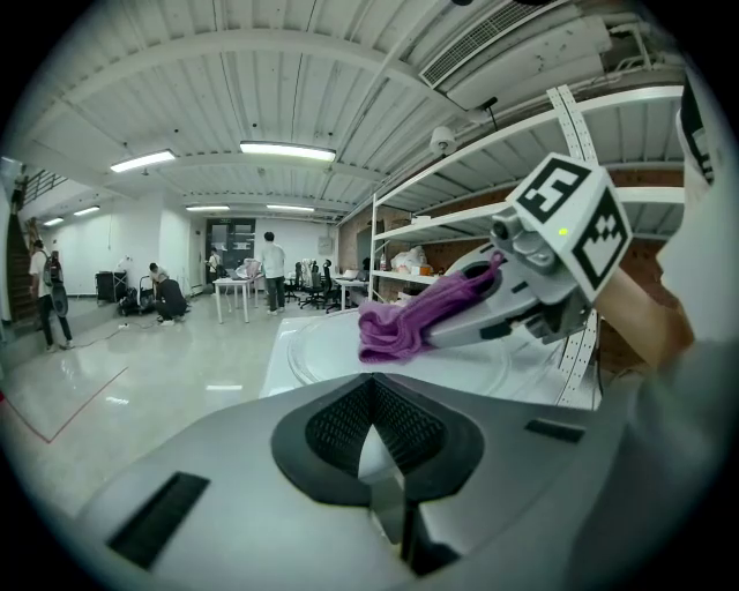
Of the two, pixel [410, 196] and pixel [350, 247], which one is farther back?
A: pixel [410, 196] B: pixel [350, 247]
B
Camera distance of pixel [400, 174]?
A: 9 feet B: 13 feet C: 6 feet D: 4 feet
A
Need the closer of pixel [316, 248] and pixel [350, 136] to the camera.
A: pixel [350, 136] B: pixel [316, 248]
A
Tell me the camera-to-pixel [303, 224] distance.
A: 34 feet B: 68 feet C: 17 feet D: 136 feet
C
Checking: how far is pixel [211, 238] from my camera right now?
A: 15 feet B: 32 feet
A
